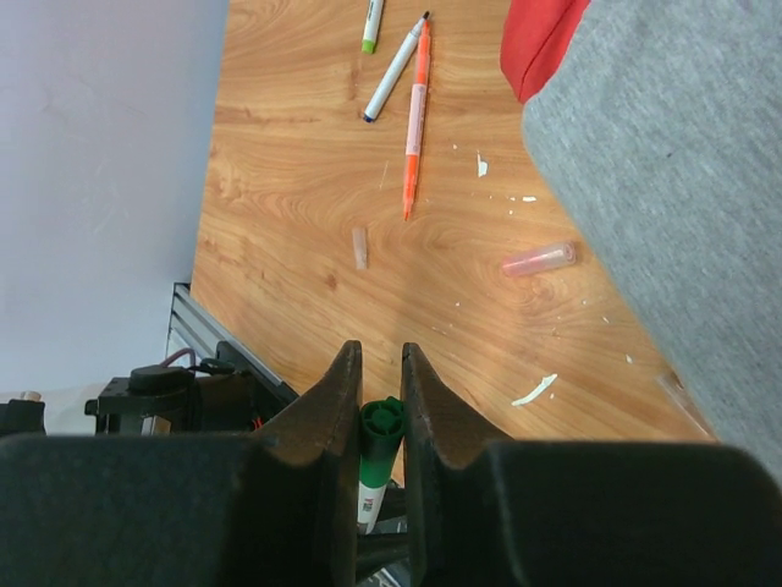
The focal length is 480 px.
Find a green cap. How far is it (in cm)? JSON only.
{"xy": [381, 418], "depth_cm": 12.3}
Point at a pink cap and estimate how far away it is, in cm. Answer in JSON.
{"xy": [557, 256], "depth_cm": 24.3}
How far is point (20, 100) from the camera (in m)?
0.557
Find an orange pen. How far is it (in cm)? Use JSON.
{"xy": [422, 61], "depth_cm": 32.6}
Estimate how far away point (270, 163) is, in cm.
50.8
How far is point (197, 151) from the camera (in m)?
0.690
